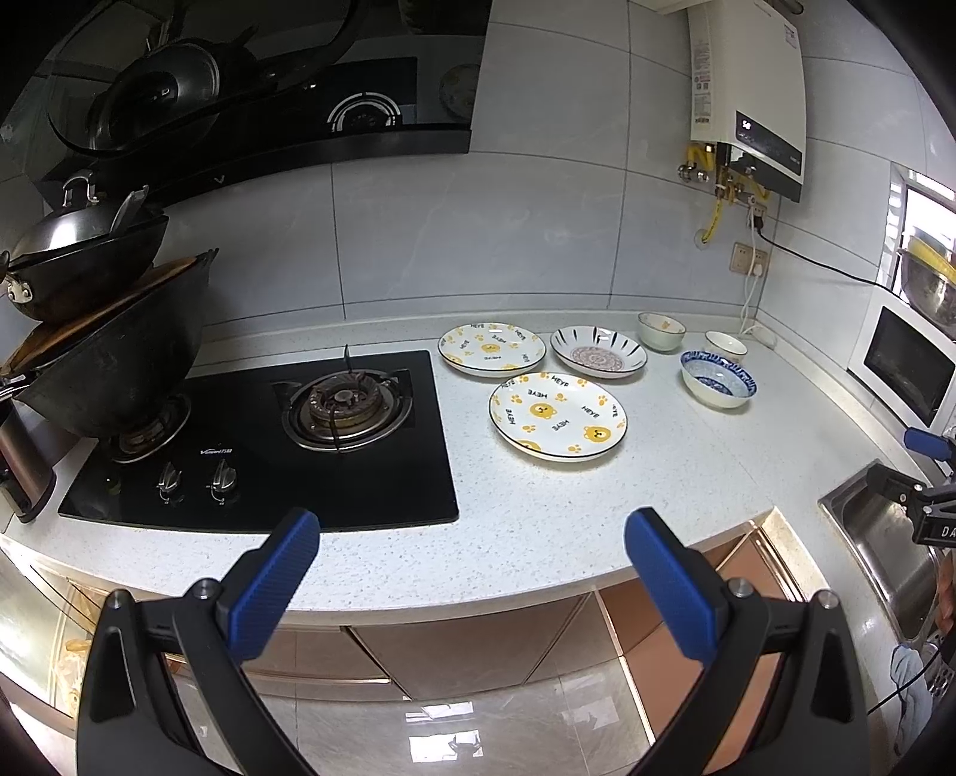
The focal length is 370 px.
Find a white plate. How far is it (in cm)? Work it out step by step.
Position in the image: (555, 416)
Endpoints: (488, 410), (626, 423)
Apparent size = sqrt((626 - 488)**2 + (423 - 410)**2) = 139 px
Physical size ~ 22.6 cm
Distance = focal length * physical size / apparent size = 370 * 22.6 / 139 = 60.2 cm
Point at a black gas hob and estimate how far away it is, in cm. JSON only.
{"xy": [270, 440], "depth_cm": 51.7}
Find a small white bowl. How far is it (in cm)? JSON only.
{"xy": [662, 332], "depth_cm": 77.9}
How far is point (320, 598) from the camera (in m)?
0.322
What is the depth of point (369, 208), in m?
0.643
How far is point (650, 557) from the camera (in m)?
0.098
